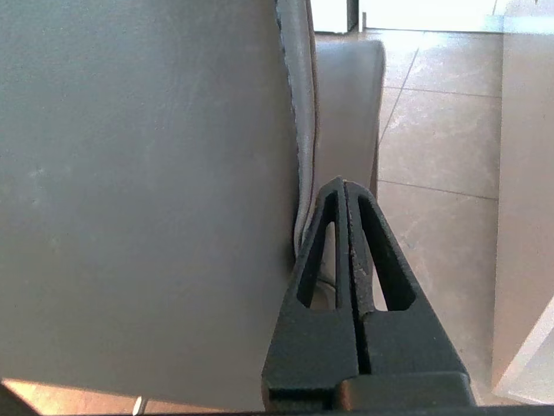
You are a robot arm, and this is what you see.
Between pixel column 491, row 65 and pixel column 468, row 22, the object deeper in the scene is pixel column 468, row 22.
Looking through the camera, pixel column 437, row 21 is about 1.42m away.
The real-world distance between pixel column 468, row 22 and pixel column 437, row 21 is approximately 0.11m.
Pixel column 458, row 42 and pixel column 491, row 65 sit about 0.17m from each other.
The estimated depth of pixel column 458, row 42 from the camera is 1.28m.
